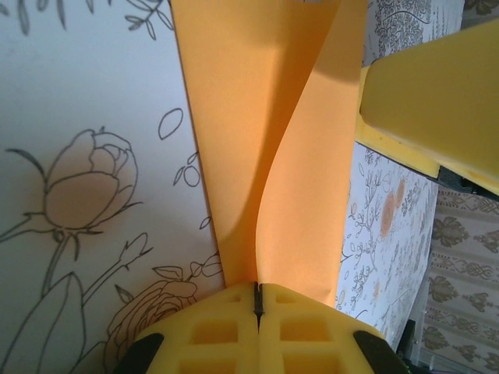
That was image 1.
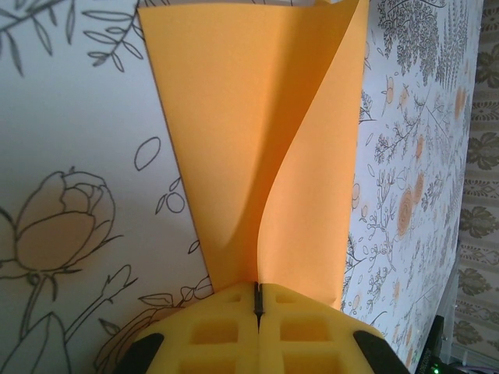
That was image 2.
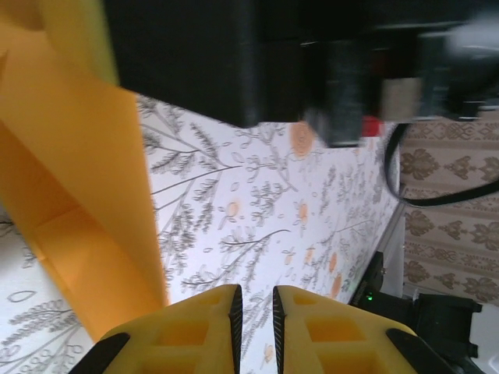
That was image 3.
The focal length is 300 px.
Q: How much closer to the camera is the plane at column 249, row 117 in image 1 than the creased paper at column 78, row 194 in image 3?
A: 2.7 cm.
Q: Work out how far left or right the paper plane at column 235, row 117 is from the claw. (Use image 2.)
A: Left by 0.6 cm.
